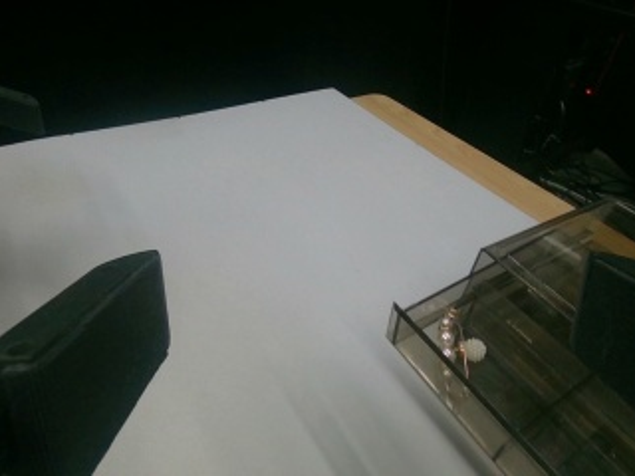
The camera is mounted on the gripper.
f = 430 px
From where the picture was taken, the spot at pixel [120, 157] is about 48 centimeters away.
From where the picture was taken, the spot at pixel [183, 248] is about 38 centimeters away.
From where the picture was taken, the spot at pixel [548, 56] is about 153 centimeters away.
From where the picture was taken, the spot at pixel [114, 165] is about 47 centimeters away.
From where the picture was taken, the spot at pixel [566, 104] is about 167 centimeters away.
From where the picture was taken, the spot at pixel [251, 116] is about 59 centimeters away.
